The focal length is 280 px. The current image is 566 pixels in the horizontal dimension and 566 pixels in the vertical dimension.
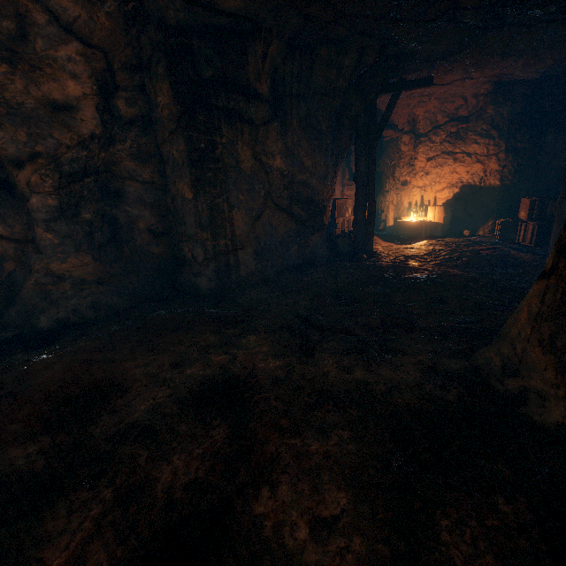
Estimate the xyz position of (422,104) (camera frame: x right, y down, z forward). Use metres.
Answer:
(4.60, -5.89, 9.35)

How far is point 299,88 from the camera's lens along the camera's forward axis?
238 inches

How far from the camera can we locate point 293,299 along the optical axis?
5.06m

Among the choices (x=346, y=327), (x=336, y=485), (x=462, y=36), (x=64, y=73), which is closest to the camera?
(x=336, y=485)

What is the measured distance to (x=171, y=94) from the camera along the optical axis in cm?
478

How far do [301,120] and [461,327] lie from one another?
17.5 feet

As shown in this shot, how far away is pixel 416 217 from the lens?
419 inches

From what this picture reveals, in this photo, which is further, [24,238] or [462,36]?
[462,36]

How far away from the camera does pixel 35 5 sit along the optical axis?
3730 mm

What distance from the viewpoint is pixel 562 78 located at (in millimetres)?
7855

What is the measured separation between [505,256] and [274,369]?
697 centimetres

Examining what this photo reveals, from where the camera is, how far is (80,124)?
15.5 ft

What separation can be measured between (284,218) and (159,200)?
281 centimetres

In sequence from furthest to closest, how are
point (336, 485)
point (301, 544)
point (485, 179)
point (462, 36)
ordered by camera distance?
point (485, 179)
point (462, 36)
point (336, 485)
point (301, 544)

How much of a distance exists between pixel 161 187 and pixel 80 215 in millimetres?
1587

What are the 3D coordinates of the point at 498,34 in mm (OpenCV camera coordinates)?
(4179, -4831, 5492)

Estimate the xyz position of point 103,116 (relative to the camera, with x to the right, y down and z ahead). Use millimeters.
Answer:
(-3118, -2888, 4902)

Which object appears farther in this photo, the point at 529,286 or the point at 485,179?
the point at 485,179

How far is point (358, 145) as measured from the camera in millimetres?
7281

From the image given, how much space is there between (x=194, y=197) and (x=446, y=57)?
253 inches

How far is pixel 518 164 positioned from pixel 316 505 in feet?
37.0

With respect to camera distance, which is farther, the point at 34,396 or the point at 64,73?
the point at 64,73

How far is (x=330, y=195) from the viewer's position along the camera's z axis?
7605 mm
